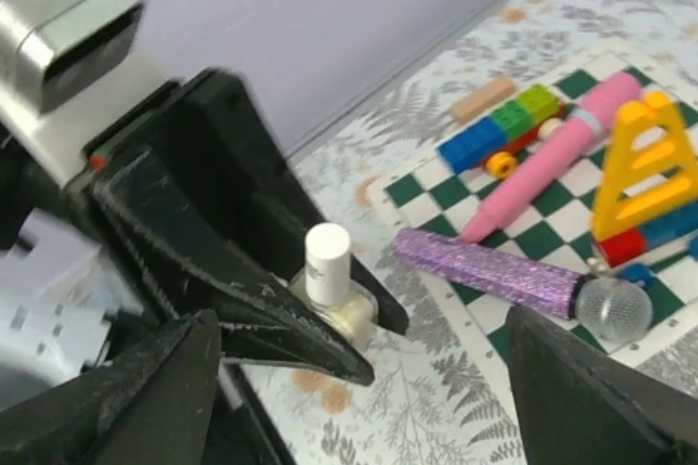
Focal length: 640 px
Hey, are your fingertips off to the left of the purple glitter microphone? Yes.
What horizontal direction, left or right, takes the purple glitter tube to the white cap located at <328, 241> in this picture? Left.
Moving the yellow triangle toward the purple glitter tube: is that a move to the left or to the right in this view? Left.
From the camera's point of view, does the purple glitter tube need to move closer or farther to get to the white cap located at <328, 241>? Closer.
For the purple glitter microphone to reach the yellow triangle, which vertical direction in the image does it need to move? Up.
